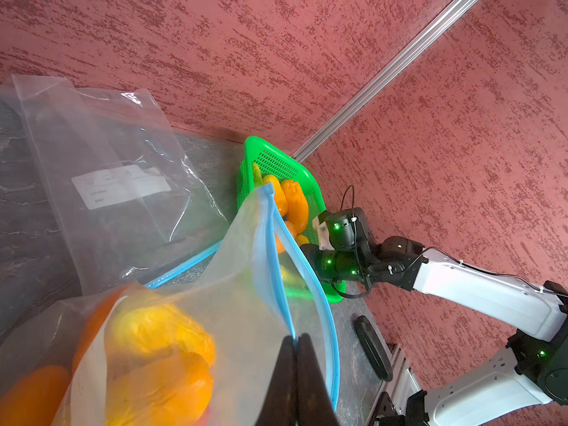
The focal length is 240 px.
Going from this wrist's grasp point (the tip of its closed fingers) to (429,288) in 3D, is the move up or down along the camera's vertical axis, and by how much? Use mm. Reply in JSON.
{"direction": "down", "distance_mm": 61}

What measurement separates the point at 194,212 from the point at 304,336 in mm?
428

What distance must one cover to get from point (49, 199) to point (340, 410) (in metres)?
0.602

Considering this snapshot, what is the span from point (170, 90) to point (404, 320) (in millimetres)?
884

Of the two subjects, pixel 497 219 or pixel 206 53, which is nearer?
pixel 206 53

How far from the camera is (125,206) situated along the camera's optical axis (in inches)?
15.37

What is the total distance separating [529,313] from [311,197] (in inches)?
19.28

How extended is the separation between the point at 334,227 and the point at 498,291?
9.86 inches

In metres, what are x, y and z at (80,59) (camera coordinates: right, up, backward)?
(-0.314, 0.222, -0.384)

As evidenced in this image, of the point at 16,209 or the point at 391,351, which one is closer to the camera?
the point at 16,209

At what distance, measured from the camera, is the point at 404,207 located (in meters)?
0.754

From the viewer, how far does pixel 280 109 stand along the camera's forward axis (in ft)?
2.235

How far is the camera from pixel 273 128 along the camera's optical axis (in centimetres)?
74.2

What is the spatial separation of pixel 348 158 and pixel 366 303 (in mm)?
492

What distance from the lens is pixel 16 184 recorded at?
1.024ft

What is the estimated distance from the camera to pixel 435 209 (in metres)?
0.701

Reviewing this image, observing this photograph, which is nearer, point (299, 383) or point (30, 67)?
point (299, 383)

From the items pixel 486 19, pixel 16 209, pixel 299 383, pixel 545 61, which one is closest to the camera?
pixel 299 383

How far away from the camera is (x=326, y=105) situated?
777 millimetres

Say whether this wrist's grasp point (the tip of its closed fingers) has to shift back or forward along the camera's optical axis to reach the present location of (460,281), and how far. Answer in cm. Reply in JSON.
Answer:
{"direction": "forward", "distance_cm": 24.9}

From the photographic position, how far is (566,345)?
0.934ft

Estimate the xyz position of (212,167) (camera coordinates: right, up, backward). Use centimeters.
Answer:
(-16.8, 10.1, -57.8)

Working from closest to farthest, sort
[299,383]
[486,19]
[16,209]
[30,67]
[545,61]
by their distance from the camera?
1. [299,383]
2. [16,209]
3. [30,67]
4. [545,61]
5. [486,19]

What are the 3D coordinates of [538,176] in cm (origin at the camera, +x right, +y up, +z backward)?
(63.8, 8.5, -56.2)

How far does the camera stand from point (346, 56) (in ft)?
2.025

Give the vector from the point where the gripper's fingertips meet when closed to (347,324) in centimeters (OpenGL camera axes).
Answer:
(16.7, -23.4, -54.8)

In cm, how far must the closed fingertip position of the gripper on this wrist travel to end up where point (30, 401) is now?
23.0
